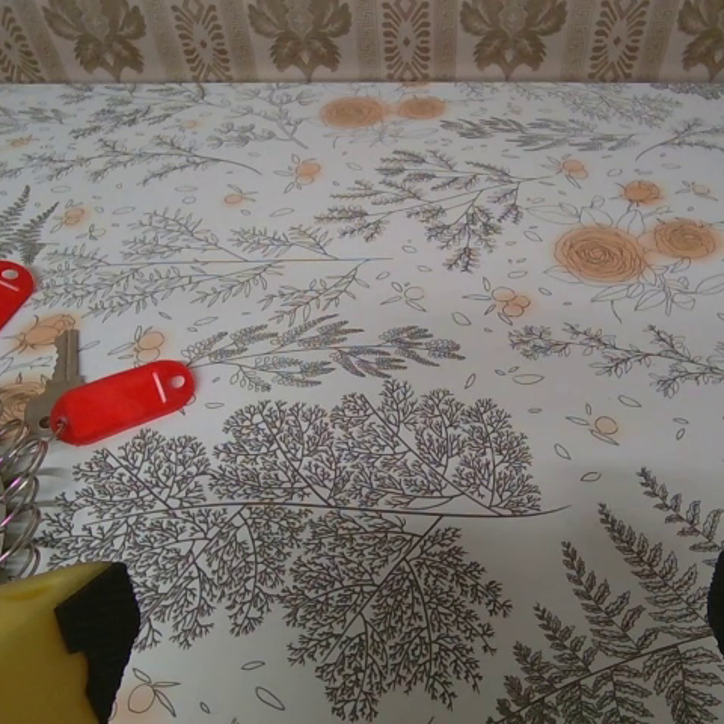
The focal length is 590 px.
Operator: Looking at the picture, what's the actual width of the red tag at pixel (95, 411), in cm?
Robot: Looks like 2.0 centimeters.
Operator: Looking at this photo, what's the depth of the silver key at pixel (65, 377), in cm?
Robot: Maybe 21.9 centimeters.
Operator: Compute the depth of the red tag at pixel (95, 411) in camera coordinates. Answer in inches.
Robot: Somewhere near 7.9 inches.
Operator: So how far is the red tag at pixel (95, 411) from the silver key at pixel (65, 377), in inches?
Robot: My estimate is 1.2 inches.
